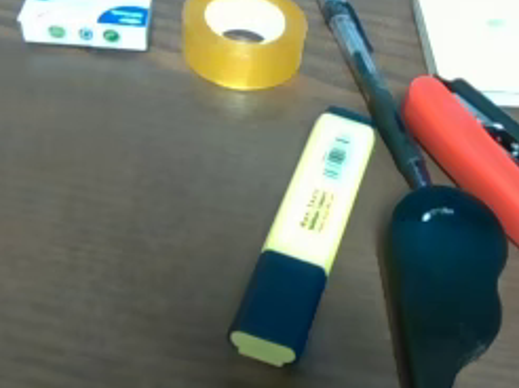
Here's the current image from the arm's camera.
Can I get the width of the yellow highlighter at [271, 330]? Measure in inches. Best guess: 0.9 inches.
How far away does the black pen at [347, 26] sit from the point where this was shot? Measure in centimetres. Approximately 32.9 centimetres.
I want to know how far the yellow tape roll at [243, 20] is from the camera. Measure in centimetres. 31.1 centimetres, roughly.
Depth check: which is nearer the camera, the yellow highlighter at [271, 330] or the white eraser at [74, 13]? The yellow highlighter.
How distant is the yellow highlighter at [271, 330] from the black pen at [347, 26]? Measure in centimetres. 17.0 centimetres or so.
